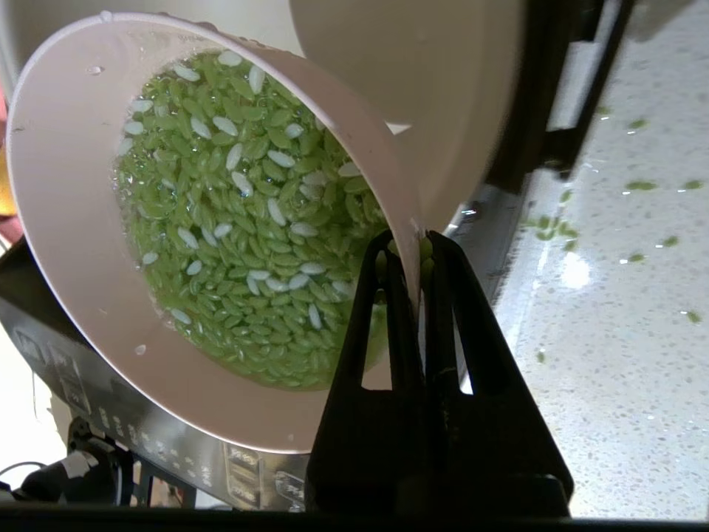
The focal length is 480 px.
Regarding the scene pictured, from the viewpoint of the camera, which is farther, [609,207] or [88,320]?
[609,207]

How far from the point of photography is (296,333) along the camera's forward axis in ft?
0.586

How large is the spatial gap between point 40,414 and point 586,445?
709mm

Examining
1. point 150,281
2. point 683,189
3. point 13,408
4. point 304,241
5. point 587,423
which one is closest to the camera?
point 304,241

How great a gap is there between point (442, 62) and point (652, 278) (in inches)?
7.23

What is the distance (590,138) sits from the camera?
275 millimetres

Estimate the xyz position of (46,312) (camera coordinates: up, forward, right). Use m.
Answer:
(-0.023, 0.243, -0.154)

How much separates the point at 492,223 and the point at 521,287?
0.159ft

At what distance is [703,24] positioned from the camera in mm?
236

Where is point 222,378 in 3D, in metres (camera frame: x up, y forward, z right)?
(-0.046, 0.196, -0.053)

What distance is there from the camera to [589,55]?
262mm

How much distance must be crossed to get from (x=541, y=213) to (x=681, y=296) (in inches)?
3.83

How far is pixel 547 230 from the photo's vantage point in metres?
0.304

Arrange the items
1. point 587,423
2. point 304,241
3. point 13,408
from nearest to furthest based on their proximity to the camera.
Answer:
point 304,241, point 587,423, point 13,408

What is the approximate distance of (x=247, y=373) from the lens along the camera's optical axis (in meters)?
0.196

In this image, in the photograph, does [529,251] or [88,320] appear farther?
[529,251]

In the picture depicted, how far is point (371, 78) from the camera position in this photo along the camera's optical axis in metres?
0.292

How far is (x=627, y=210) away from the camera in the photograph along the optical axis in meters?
0.280

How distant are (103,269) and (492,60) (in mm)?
223

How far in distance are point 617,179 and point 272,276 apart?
8.67 inches

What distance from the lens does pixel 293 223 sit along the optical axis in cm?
15.9

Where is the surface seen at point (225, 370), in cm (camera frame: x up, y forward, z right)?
(-4.3, 19.9, -5.3)

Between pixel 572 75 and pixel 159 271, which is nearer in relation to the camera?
pixel 159 271
